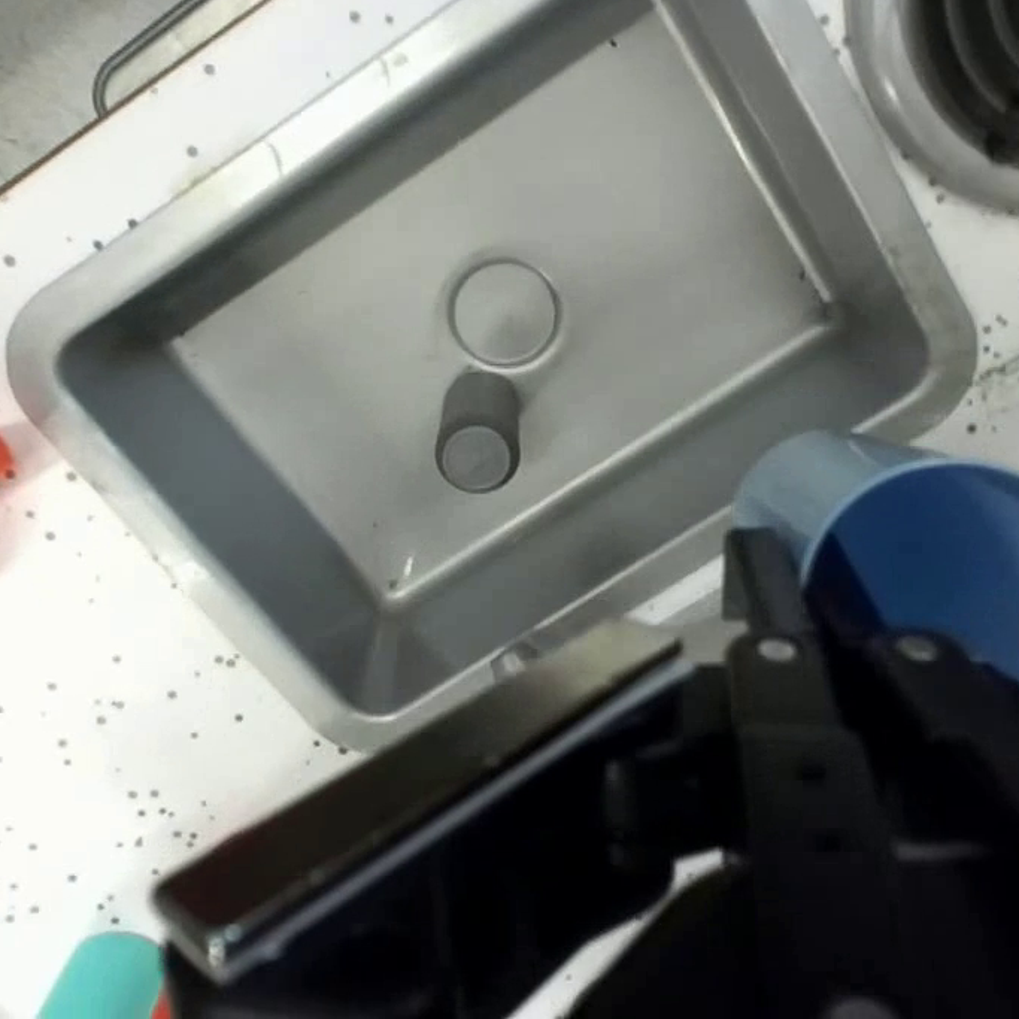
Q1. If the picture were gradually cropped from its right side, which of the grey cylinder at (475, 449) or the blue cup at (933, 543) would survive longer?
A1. the grey cylinder

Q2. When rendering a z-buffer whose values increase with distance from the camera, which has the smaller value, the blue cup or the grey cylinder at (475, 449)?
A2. the blue cup

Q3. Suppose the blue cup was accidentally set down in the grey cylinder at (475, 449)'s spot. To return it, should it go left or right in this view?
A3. right

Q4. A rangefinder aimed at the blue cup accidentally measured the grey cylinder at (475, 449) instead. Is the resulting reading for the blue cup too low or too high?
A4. too high

